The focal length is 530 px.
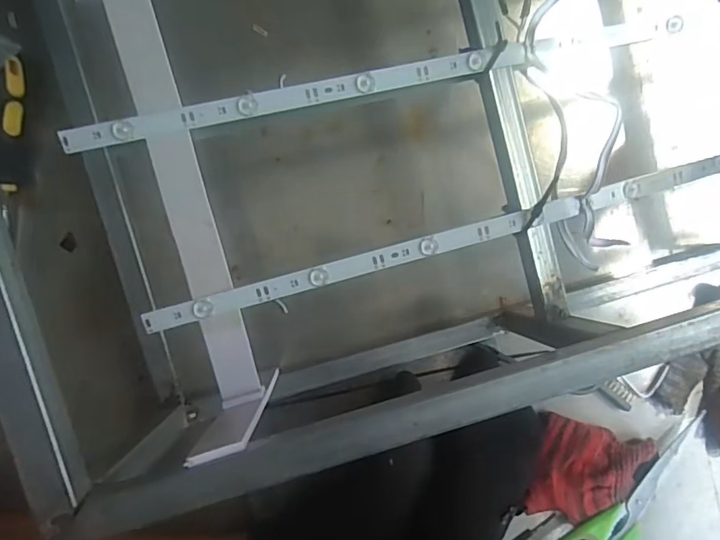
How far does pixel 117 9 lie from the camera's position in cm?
34.8

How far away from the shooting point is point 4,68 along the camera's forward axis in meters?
0.41

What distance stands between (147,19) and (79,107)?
0.12 metres

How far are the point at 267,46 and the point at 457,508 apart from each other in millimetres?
420

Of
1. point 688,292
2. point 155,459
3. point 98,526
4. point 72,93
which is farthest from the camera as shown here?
point 688,292

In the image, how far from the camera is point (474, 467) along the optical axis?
17.73 inches

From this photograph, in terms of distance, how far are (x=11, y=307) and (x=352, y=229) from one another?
0.884ft

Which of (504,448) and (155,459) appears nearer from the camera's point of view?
(155,459)

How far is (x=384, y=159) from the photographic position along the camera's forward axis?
470 mm

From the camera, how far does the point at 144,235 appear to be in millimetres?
444

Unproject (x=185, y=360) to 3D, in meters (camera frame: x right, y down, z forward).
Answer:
(-0.140, 0.075, 0.452)

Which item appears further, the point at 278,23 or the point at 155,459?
the point at 278,23

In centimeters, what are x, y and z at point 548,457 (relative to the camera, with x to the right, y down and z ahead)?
(17.3, 17.2, 46.9)

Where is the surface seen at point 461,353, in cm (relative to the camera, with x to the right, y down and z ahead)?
(9.4, 7.7, 48.0)

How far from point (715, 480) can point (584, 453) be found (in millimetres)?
157

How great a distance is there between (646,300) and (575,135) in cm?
17.7

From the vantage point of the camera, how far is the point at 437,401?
276mm

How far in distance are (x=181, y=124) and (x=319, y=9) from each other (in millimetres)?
185

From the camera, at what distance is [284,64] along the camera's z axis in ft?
1.53

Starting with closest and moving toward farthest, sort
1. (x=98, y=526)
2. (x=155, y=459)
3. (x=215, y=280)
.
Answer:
1. (x=98, y=526)
2. (x=155, y=459)
3. (x=215, y=280)

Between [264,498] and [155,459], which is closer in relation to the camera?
[155,459]

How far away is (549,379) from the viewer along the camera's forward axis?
0.28 metres

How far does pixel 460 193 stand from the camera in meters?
0.47
